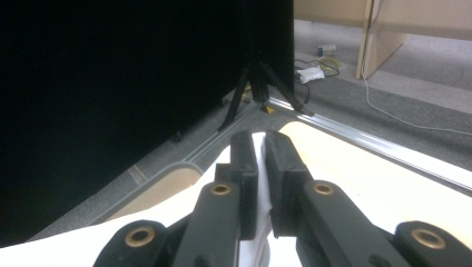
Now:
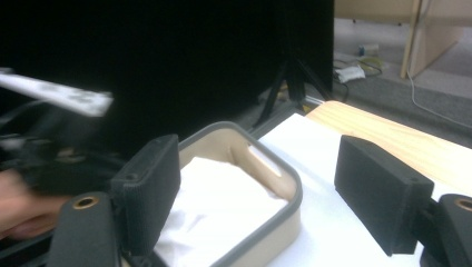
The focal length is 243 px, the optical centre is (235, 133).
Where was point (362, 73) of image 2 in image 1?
[321, 74]
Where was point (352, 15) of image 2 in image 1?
[310, 16]
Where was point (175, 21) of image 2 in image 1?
[128, 24]
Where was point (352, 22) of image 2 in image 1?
[311, 23]
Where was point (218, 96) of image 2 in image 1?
[180, 101]
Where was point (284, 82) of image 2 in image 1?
[248, 83]
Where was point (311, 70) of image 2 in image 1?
[273, 73]
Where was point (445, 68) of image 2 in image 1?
[394, 69]
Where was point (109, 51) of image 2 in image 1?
[51, 58]
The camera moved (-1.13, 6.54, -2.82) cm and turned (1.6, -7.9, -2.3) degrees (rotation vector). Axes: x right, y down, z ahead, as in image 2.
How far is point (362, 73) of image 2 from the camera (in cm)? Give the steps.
Same point in image 1: (321, 74)
Lens distortion: small
With the camera's turn undone = (321, 74) rotated by (-1.6, 7.9, 2.3) degrees = (363, 82)
Disparity in y = 82 - 73 = 9 px, too small to triangulate
Depth: about 163.4 cm
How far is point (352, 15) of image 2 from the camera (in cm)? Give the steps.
Same point in image 1: (310, 16)
Lens distortion: small
With the camera's turn undone = (310, 16) rotated by (-1.6, 7.9, 2.3) degrees = (352, 22)
Disparity in y = 22 - 15 = 7 px, too small to triangulate
Depth: about 157.5 cm
